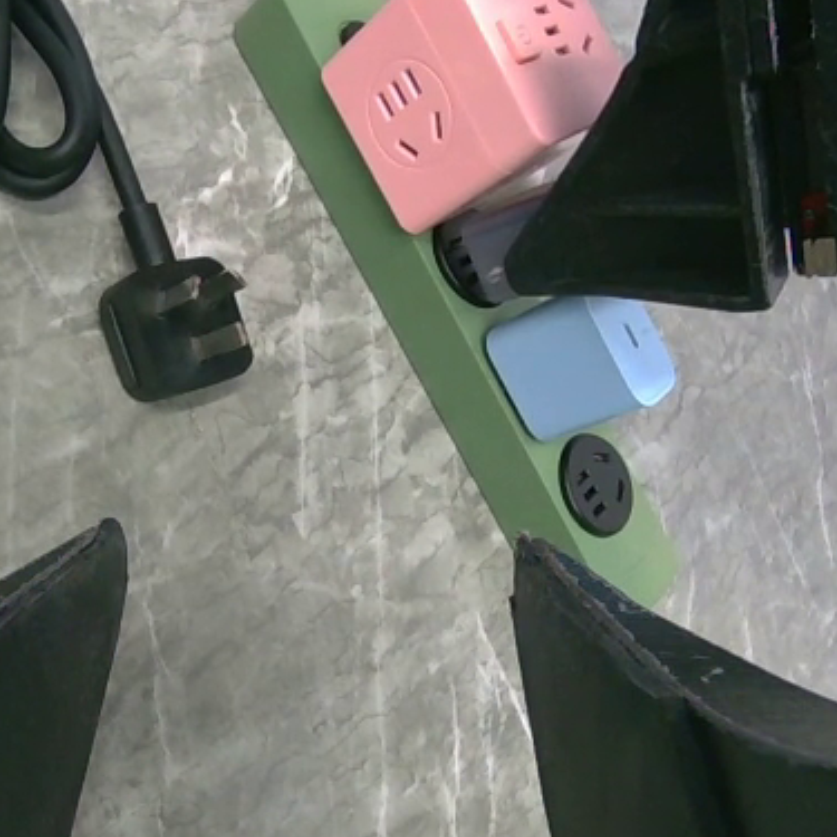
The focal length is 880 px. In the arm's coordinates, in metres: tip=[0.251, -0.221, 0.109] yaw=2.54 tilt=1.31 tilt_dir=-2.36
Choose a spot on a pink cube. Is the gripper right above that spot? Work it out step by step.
Pink cube: pixel (485, 63)
Going straight down, the gripper lands at: (107, 625)
Gap right in the image ≈ 0.051 m
Gap up in the image ≈ 0.143 m
Image right, in the arm's axes = (cos(yaw), sin(yaw)) = (cos(2.54), sin(2.54)) = (-0.824, 0.566)
Image up, in the arm's axes = (-sin(yaw), cos(yaw)) = (-0.566, -0.824)
Move = gap right × image right + gap up × image up = 0.051 × (-0.824, 0.566) + 0.143 × (-0.566, -0.824) = (-0.123, -0.089) m
Target = tip + move = (0.251, -0.221) + (-0.123, -0.089) = (0.128, -0.310) m
Length of the move = √((-0.123)² + (-0.089)²) = 0.152 m
Lined up (within 0.02 m)? 0.152 ≥ 0.02, so no
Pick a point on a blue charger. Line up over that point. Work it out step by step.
Blue charger: pixel (581, 362)
Going straight down, the gripper lands at: (107, 625)
Gap right in the image ≈ 0.113 m
Gap up in the image ≈ 0.084 m
Image right, in the arm's axes = (cos(yaw), sin(yaw)) = (cos(2.54), sin(2.54)) = (-0.824, 0.566)
Image up, in the arm's axes = (-sin(yaw), cos(yaw)) = (-0.566, -0.824)
Move = gap right × image right + gap up × image up = 0.113 × (-0.824, 0.566) + 0.084 × (-0.566, -0.824) = (-0.141, -0.005) m
Target = tip + move = (0.251, -0.221) + (-0.141, -0.005) = (0.110, -0.226) m
Length of the move = √((-0.141)² + (-0.005)²) = 0.141 m
Already lined up (within 0.02 m)? 0.141 ≥ 0.02, so no
